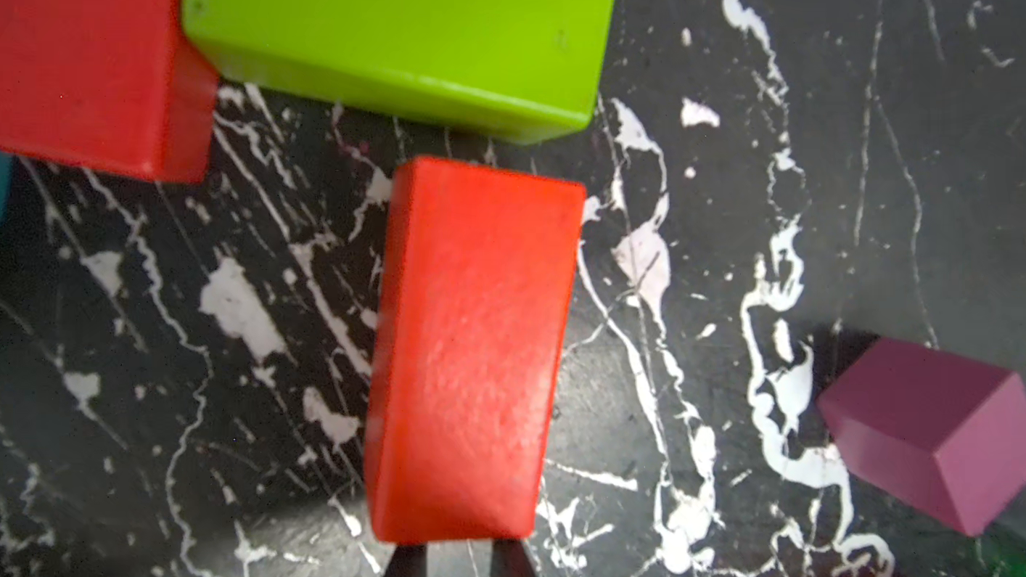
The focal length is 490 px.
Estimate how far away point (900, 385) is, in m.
0.13
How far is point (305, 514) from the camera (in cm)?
10.5
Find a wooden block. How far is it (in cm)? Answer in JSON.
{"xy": [929, 416], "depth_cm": 11.6}
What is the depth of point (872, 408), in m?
0.13
